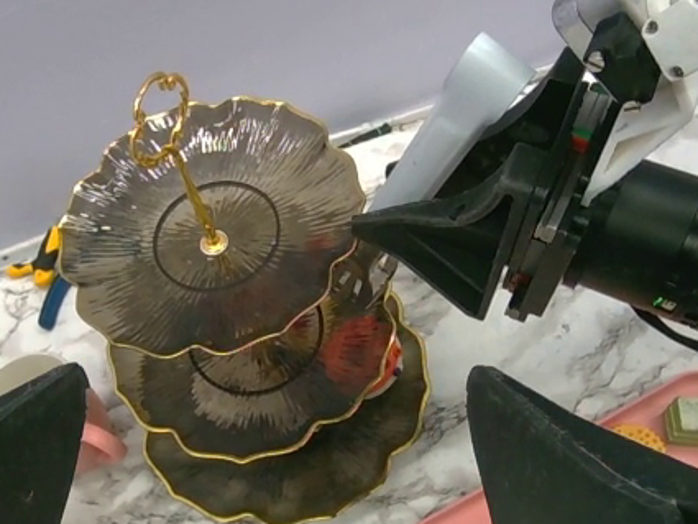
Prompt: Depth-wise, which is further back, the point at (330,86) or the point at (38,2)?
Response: the point at (330,86)

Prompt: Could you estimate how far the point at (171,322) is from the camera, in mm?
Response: 333 millimetres

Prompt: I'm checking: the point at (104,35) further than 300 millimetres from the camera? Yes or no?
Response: yes

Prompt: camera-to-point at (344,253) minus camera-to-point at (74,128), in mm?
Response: -274 millimetres

